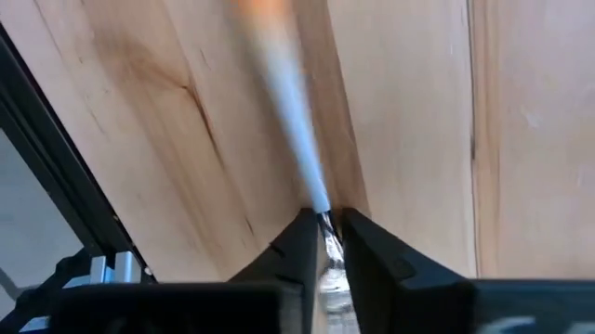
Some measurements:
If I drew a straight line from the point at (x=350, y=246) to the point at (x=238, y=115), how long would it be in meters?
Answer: It's about 0.052 metres.
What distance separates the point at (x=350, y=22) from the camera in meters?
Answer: Roughly 0.080 metres.
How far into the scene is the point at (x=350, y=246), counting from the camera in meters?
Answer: 0.089 metres.
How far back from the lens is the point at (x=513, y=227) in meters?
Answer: 0.106 metres from the camera.
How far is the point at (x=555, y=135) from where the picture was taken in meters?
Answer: About 0.091 metres.
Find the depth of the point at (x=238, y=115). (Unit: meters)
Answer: Its depth is about 0.092 metres.
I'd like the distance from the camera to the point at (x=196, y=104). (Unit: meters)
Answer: I'd estimate 0.092 metres.
